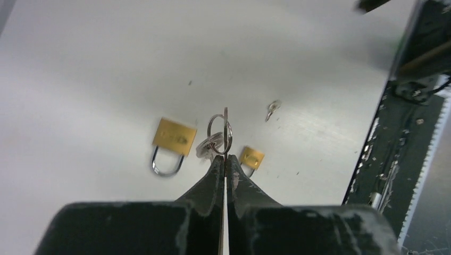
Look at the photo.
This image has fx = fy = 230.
Suppose the robot spins its wrist half a turn around the camera's viewing axis. Would the small key at pixel 274,105 then appear right or left of the brass padlock at pixel 174,135?
Left.
If the brass padlock at pixel 174,135 and the small key at pixel 274,105 traded places, would the brass padlock at pixel 174,135 then be on the left or right of the small key at pixel 274,105 in the photo?
Right.
